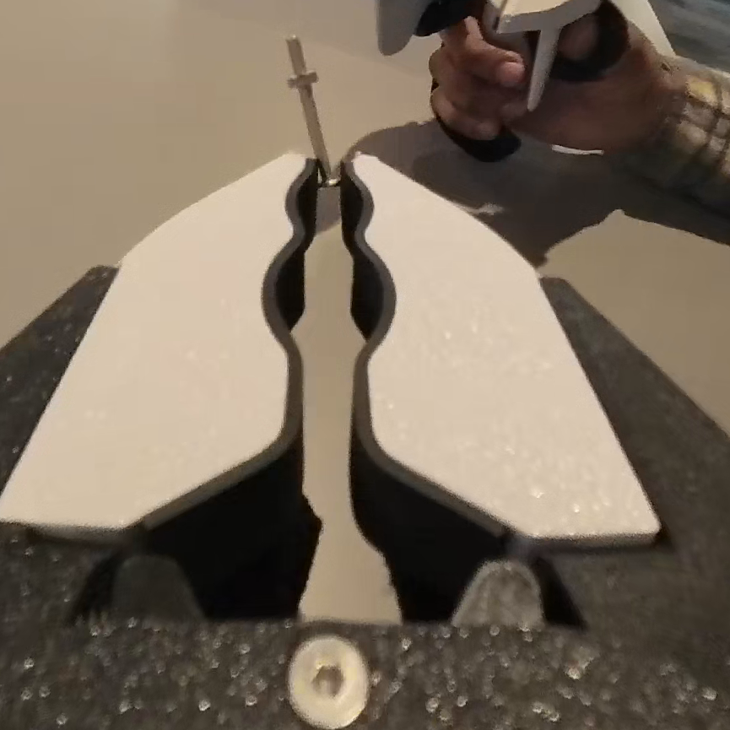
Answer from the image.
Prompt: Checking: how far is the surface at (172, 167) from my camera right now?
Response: Depth: 29.6cm.

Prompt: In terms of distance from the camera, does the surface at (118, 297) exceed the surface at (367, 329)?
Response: no

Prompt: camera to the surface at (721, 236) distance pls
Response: Somewhere near 38.0cm.

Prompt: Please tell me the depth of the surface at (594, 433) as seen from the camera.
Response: The surface at (594, 433) sits about 7.8cm away.

